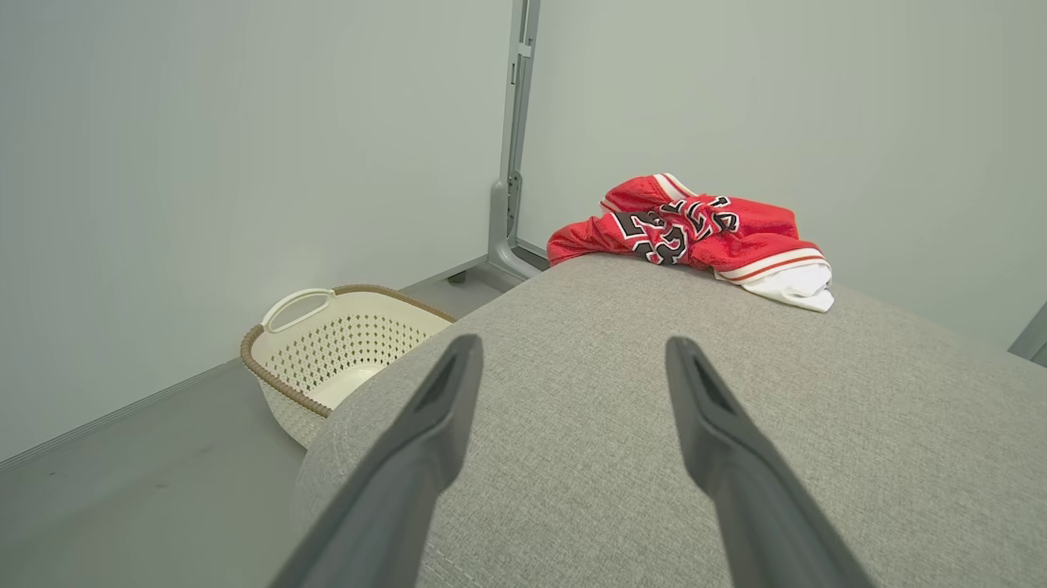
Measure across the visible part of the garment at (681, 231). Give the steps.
Actual span ≈ 23.3 cm
Opposite edges: (593, 216), (825, 257)
Apparent span = √((825 - 593)² + (257 - 216)²) = 236 px
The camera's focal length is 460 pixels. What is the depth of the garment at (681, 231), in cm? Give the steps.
Depth = focal length · actual span / apparent span = 460 · 23.3 / 236 = 45.4 cm
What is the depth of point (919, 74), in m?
0.615
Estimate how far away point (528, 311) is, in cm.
38.3
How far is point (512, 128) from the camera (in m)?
0.964
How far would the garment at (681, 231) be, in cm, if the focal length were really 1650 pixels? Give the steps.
Depth = focal length · actual span / apparent span = 1650 · 23.3 / 236 = 162.9 cm
